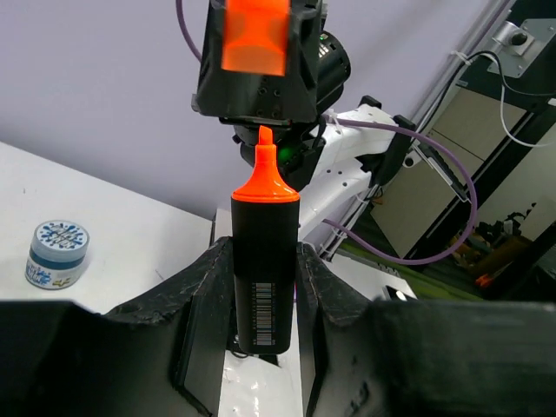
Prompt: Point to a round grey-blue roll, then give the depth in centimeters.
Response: 57,254, 42.5 cm

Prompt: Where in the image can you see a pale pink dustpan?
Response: The camera can't see the pale pink dustpan from here.

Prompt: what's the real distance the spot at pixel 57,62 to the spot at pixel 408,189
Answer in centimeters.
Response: About 328.6 cm, straight-line.

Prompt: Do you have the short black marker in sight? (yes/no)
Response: yes

